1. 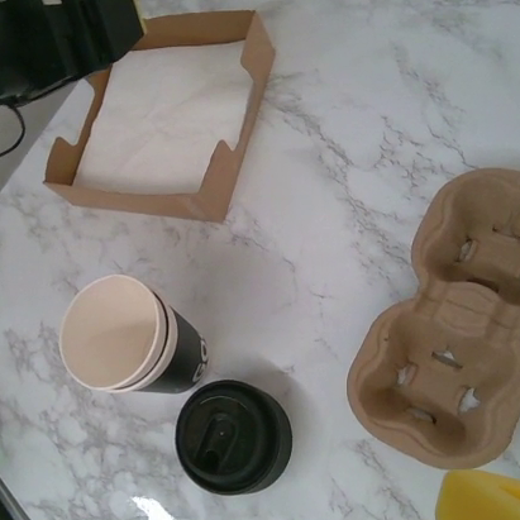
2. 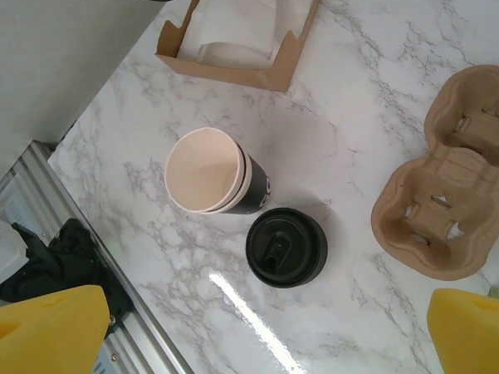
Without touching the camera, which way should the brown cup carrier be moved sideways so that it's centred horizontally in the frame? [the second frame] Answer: left
